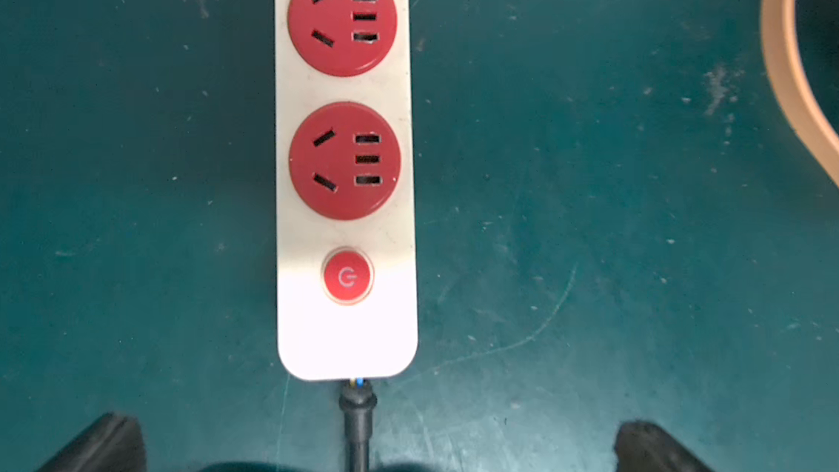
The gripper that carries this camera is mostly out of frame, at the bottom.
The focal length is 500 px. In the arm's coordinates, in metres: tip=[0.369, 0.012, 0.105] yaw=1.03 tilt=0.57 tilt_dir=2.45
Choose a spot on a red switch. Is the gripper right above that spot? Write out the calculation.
Red switch: at (349, 269)
Spot straight below the gripper: (361, 354)
Gap right in the image ≈ -0.004 m
Gap up in the image ≈ 0.026 m
Image right, in the arm's axes = (cos(yaw), sin(yaw)) = (cos(1.03), sin(1.03)) = (0.515, 0.857)
Image up, in the arm's axes = (-sin(yaw), cos(yaw)) = (-0.857, 0.515)
Move = gap right * image right + gap up * image up = -0.004 * (0.515, 0.857) + 0.026 * (-0.857, 0.515) = (-0.024, 0.010) m
New position = tip + move = (0.369, 0.012) + (-0.024, 0.010) = (0.345, 0.022) m
Length of the move = sqrt((-0.024)^2 + 0.010^2) = 0.026 m
Lined up (within 0.02 m)? 0.026 >= 0.02, so no
